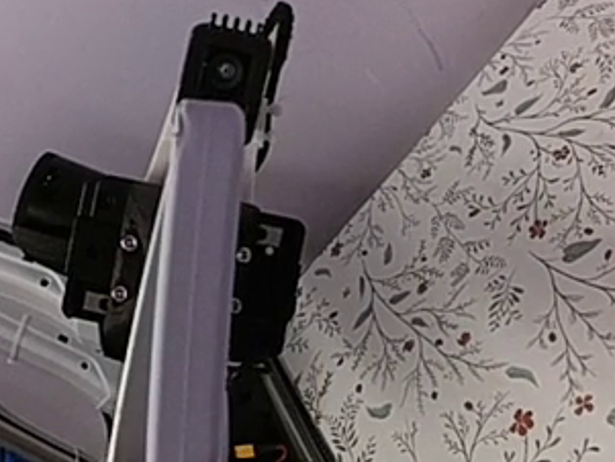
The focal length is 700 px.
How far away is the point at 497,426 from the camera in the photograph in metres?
0.45

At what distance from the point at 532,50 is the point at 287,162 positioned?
0.29 m

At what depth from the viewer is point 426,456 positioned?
48.4cm

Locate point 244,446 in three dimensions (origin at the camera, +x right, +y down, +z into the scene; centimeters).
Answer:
(-5.7, 19.1, 59.7)

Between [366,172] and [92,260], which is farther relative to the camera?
[366,172]

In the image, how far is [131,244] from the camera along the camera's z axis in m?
0.27

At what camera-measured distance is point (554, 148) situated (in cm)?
56.8

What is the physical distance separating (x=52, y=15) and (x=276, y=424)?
0.45m

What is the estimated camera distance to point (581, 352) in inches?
17.10

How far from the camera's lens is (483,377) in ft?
1.60

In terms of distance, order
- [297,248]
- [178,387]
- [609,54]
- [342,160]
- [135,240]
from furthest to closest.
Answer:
[342,160]
[609,54]
[297,248]
[135,240]
[178,387]

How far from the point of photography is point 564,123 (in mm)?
576

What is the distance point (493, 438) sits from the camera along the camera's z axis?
0.45m

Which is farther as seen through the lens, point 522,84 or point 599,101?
point 522,84

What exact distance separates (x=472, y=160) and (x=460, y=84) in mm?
196

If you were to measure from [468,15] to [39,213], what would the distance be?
1.922 ft

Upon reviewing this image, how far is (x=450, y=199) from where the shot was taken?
0.64 metres

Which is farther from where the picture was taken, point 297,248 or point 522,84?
point 522,84

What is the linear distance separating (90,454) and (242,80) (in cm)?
68.5

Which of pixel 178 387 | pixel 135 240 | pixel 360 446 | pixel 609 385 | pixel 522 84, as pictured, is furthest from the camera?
pixel 522 84

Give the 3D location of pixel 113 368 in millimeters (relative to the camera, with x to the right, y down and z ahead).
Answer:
(-149, 106, 516)

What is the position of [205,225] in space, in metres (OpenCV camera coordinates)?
(-0.016, -0.001, 0.109)

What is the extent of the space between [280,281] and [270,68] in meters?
0.09
